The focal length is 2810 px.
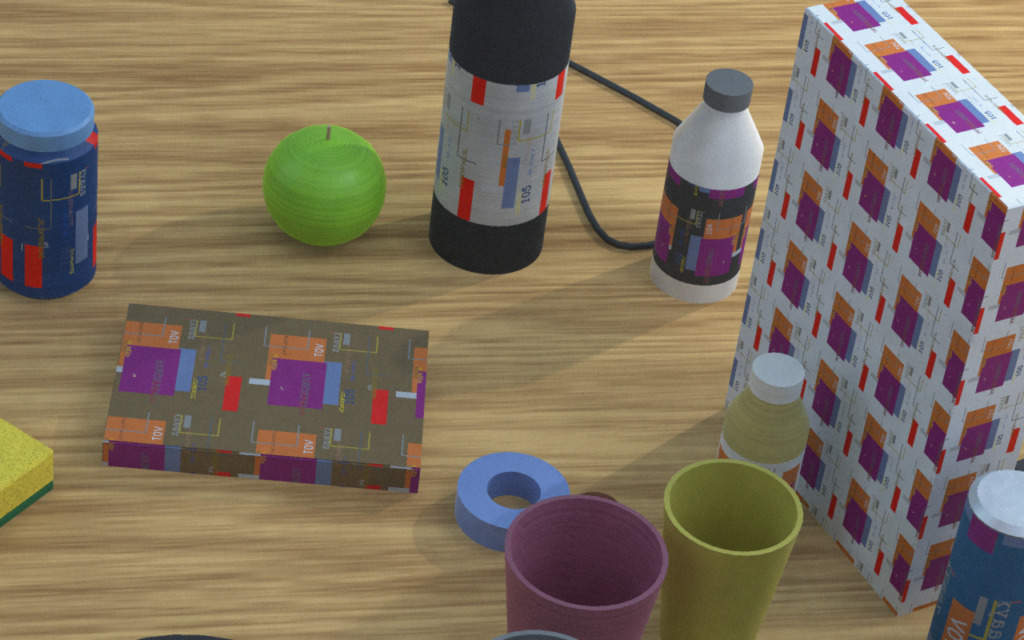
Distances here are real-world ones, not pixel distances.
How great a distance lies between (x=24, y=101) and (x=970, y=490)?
0.616 m

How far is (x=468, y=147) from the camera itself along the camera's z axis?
1775mm

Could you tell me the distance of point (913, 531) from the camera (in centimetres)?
158.8

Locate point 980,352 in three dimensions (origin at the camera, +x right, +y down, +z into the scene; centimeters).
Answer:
(25.0, 1.7, 150.3)

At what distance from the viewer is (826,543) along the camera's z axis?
5.472 ft

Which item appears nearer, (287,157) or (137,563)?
(137,563)

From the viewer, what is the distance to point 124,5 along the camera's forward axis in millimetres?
2029

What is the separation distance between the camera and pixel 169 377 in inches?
66.59

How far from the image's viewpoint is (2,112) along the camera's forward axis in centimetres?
169.3

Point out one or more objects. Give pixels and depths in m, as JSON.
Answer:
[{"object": "box", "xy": [893, 286], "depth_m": 1.550}, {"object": "bottle", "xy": [709, 194], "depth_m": 1.776}]

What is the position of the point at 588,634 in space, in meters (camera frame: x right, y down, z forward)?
(0.040, 0.165, 1.473)

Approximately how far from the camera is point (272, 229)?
6.054ft

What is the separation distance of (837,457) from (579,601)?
0.190 m

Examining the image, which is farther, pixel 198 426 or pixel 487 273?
pixel 487 273

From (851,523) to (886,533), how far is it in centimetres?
3.6

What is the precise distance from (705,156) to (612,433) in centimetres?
18.6

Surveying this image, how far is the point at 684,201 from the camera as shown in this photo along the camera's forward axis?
1.787 meters

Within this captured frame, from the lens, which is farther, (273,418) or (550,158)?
(550,158)
